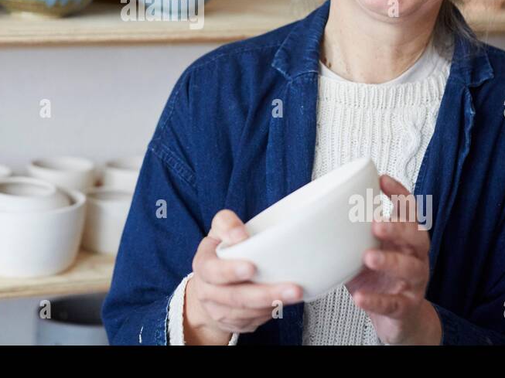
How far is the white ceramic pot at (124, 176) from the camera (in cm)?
114.8
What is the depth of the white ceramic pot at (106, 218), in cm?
108.1
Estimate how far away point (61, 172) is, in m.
1.138
